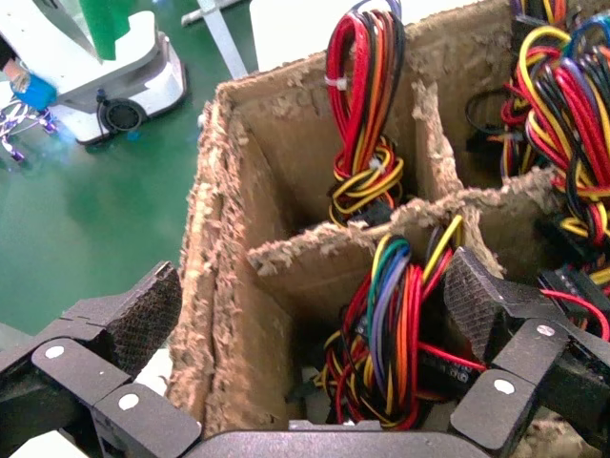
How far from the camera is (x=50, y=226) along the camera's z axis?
1681mm

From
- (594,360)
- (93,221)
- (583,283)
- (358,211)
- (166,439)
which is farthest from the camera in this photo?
(93,221)

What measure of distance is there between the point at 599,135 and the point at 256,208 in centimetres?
15.4

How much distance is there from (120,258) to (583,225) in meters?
1.495

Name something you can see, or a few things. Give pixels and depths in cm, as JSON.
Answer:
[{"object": "divider box", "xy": [230, 286], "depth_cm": 17.4}]

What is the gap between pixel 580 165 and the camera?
14.8cm

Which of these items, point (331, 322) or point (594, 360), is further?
point (331, 322)

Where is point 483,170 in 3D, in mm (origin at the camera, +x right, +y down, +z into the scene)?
(109, -36, 261)

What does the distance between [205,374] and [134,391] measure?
74mm

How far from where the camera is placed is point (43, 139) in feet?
6.826

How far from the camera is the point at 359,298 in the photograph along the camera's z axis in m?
0.201

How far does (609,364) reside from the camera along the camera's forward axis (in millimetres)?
90

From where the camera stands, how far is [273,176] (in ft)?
0.897

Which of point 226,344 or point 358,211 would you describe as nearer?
point 226,344

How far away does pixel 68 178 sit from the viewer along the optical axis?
1.823m

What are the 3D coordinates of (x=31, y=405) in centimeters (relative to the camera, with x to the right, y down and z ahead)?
(-5.7, 3.7, 8.3)

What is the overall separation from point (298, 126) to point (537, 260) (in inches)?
5.78

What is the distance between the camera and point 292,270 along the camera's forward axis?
0.193 meters
